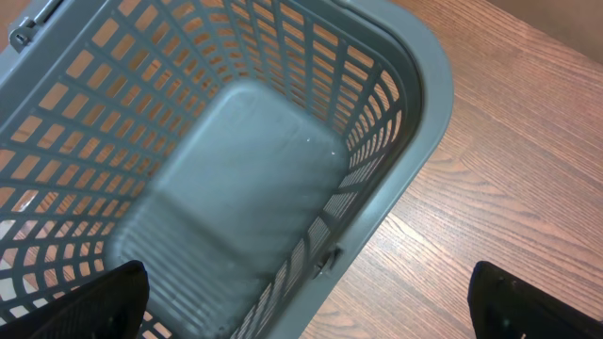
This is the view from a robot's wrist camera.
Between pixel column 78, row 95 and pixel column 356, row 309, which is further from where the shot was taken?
pixel column 356, row 309
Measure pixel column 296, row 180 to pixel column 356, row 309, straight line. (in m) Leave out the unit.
0.208
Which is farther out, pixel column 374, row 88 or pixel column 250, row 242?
pixel column 250, row 242
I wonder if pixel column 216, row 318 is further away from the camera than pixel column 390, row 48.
yes
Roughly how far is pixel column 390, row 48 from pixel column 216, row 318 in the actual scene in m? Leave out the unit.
0.413
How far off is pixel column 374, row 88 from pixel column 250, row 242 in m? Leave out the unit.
0.287
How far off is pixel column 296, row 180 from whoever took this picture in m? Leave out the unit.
0.455
